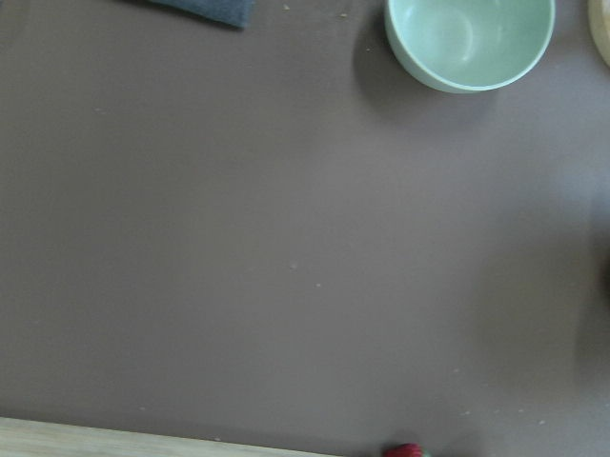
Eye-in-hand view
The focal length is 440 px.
In this image, the depth of point (367,311) is roughly 14.9 inches.
Point (367,311) and point (205,86) sit about 9.2 inches from each other.
From the viewpoint of this photo, point (384,382) is 14.9 inches away.
The distance from the camera to point (205,86) comes out to 14.3 inches.
The image puts point (22,339) at a depth of 13.4 inches.
From where the picture was taken, point (437,219) is about 15.2 inches away.
